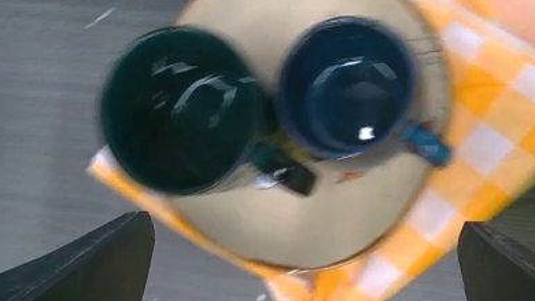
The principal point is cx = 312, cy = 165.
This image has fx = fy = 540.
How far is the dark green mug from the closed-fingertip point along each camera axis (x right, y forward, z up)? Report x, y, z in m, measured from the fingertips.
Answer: (-0.074, 0.179, 0.049)
